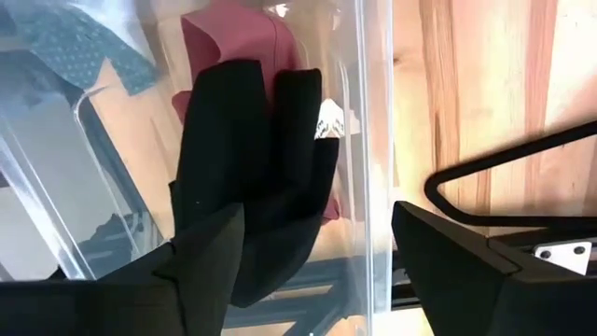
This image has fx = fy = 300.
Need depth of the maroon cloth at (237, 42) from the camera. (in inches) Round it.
Depth: 7 inches.
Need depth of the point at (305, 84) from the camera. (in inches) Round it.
Depth: 8 inches.
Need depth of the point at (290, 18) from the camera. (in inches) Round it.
Depth: 10 inches.
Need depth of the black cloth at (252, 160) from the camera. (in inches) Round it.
Depth: 7 inches.
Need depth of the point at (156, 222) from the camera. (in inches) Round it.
Depth: 14 inches.
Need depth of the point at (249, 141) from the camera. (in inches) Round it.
Depth: 7 inches.
